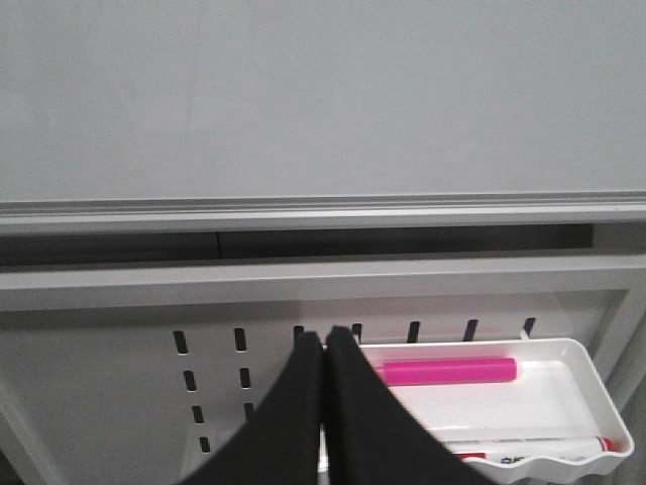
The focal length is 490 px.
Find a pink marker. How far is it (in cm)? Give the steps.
Position in the image: (449, 371)
Opposite edges: (447, 358), (448, 384)
Size in the image = sqrt((448 - 447)^2 + (384 - 358)^2) = 26 px
True size: about 1.8 cm
Depth = focal length * true size / size in the image = 490 * 1.8 / 26 = 33.9 cm
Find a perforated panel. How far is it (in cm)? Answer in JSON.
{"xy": [151, 344], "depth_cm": 34.2}
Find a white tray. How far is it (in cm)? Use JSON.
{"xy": [596, 405], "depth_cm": 32.6}
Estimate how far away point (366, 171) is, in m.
0.263
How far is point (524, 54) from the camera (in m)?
0.233
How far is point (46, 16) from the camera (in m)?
0.209
